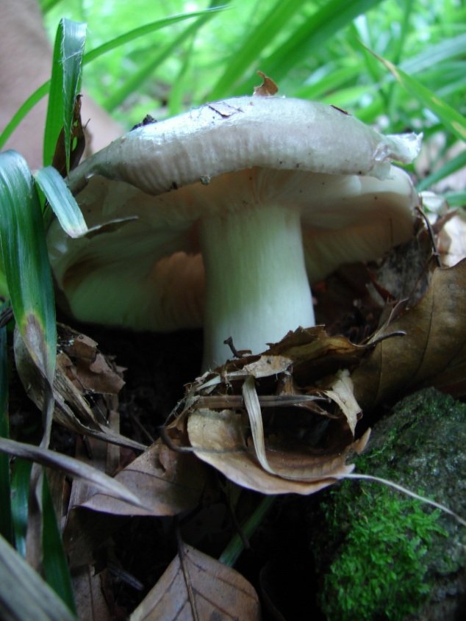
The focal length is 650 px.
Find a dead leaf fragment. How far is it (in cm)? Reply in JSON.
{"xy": [280, 456], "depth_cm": 13.9}
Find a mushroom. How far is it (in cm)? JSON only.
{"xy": [230, 220], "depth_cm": 17.9}
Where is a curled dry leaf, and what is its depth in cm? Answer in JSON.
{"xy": [278, 414], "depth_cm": 15.3}
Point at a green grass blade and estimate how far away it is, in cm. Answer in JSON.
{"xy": [64, 85], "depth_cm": 15.7}
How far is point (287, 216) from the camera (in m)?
0.185
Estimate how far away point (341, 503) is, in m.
0.135
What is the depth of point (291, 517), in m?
0.148
